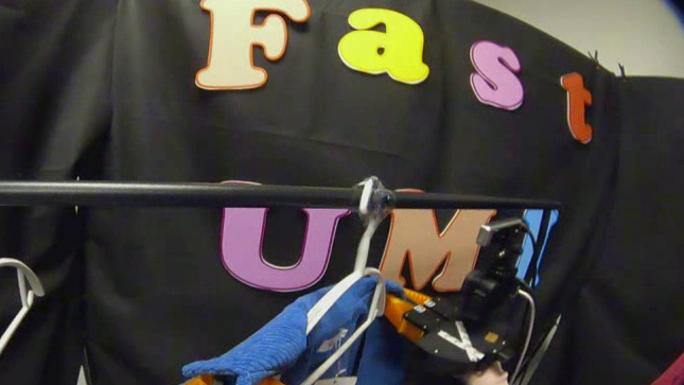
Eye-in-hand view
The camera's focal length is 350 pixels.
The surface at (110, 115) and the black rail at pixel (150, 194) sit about 66.0 cm from each other.
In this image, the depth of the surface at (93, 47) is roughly 58.0 cm.
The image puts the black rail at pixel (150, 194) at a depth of 18.4 cm.
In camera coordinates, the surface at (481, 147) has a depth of 83.6 cm.
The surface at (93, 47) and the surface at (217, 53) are 31.1 cm apart.
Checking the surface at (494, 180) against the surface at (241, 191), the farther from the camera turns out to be the surface at (494, 180).
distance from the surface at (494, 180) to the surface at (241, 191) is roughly 80.0 cm
